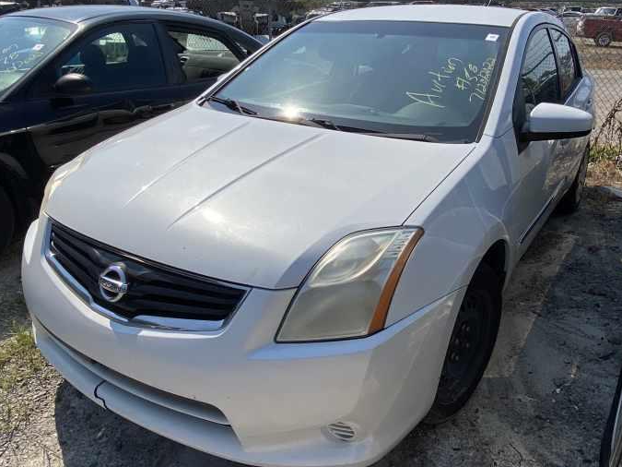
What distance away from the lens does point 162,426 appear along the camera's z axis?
1.80m

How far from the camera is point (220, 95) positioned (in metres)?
3.02

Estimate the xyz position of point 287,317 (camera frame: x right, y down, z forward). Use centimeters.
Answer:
(-7, 25, 161)

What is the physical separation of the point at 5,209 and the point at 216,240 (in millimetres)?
2411

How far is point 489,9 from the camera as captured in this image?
3188mm

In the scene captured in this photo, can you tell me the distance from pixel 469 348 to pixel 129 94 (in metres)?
3.09

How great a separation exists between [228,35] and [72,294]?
354 centimetres

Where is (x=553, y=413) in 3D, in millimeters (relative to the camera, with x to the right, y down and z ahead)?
(1059, 785, 2305)

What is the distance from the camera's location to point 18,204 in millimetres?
3609

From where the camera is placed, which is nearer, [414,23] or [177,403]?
[177,403]

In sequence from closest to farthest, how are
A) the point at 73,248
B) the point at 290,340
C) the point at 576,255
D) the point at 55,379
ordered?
the point at 290,340 → the point at 73,248 → the point at 55,379 → the point at 576,255

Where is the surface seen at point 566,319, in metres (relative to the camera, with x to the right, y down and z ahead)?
(1.46, 0.49, 3.00)

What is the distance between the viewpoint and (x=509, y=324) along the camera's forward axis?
9.67 feet

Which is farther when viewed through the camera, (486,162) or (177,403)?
(486,162)

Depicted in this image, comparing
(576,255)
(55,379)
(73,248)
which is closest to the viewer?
(73,248)

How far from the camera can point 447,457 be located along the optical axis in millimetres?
2109

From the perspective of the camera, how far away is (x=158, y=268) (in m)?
1.76

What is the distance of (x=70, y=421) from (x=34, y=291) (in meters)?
0.62

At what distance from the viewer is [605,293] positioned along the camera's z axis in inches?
129

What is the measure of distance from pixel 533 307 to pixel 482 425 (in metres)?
1.11

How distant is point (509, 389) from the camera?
2.45 m

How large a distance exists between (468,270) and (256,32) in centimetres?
1001

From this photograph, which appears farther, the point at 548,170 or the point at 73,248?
the point at 548,170
